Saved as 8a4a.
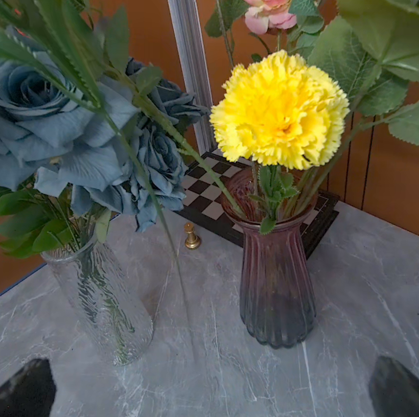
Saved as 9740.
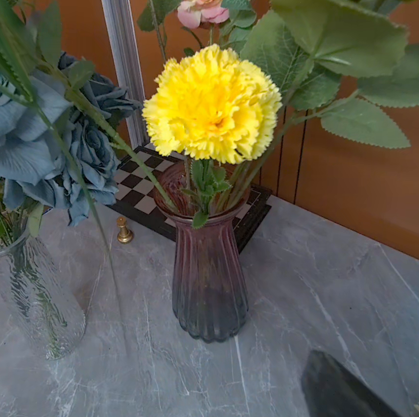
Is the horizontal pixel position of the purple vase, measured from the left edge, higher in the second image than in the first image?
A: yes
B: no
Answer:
B
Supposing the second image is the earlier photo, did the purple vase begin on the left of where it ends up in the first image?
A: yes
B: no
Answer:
A
